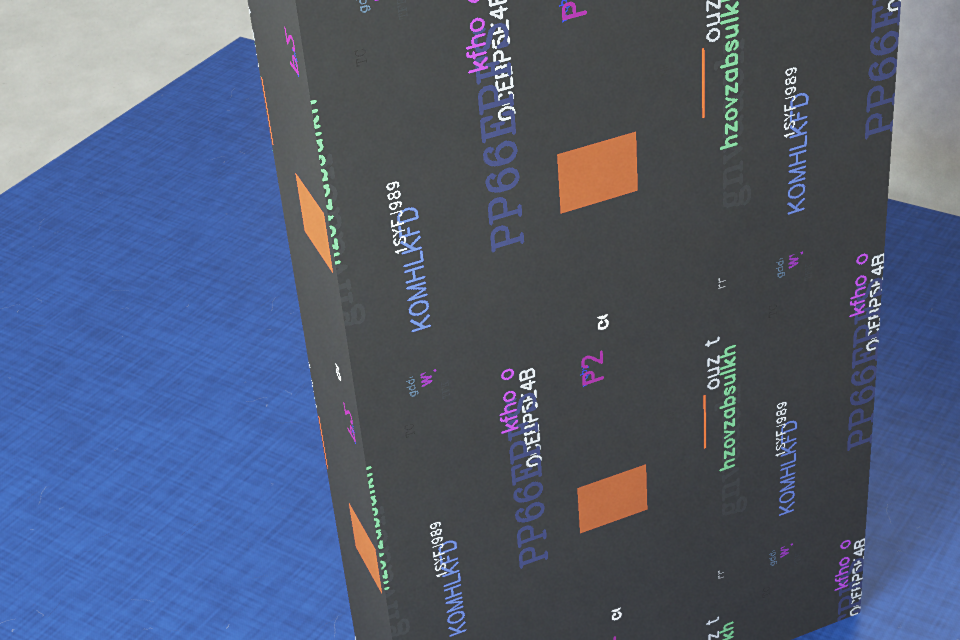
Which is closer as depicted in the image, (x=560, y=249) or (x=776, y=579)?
(x=560, y=249)

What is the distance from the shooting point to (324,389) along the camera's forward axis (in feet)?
1.83

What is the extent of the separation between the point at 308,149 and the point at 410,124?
2.9 centimetres

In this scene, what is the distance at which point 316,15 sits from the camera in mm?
448

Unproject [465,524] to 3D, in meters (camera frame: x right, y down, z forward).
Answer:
(-0.005, 0.065, 0.563)

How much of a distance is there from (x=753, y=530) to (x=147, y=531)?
0.26 meters

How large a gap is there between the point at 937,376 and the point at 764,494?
0.663 feet

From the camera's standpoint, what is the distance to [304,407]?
800mm

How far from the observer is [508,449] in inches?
21.77

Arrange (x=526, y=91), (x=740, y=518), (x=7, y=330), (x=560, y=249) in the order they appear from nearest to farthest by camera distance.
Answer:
(x=526, y=91), (x=560, y=249), (x=740, y=518), (x=7, y=330)

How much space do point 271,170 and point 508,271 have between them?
0.48m

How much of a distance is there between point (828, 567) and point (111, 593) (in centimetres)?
28.4

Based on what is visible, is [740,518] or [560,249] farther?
[740,518]

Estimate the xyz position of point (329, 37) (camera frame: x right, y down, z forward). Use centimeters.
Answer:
(-3.8, -7.2, 45.3)

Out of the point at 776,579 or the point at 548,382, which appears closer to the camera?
the point at 548,382

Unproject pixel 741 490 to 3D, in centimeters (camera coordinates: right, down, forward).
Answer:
(9.0, 5.8, 60.7)

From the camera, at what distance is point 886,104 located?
0.54 m

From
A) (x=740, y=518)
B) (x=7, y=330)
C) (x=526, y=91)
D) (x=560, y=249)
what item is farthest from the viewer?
(x=7, y=330)

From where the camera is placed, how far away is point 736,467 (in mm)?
599

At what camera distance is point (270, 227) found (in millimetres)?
925

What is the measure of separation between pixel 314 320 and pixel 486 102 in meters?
0.10

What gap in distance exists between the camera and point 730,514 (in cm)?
61.1

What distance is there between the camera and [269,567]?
716 millimetres
